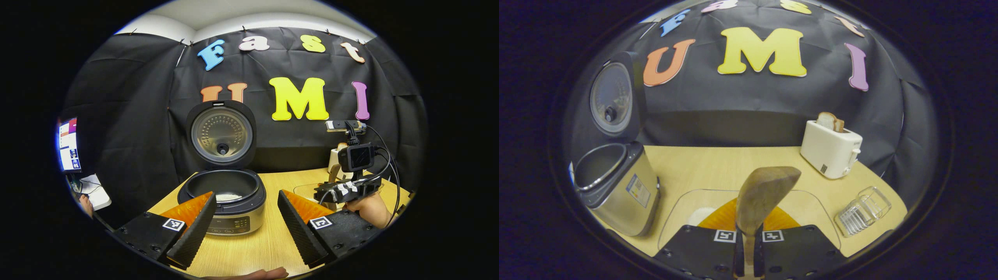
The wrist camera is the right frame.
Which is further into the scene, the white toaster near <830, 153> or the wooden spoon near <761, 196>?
white toaster
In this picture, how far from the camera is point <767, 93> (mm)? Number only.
433
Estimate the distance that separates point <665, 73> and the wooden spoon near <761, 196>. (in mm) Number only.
677
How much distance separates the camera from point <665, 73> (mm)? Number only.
405
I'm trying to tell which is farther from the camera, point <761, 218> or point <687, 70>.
point <687, 70>
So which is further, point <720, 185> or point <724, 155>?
point <724, 155>
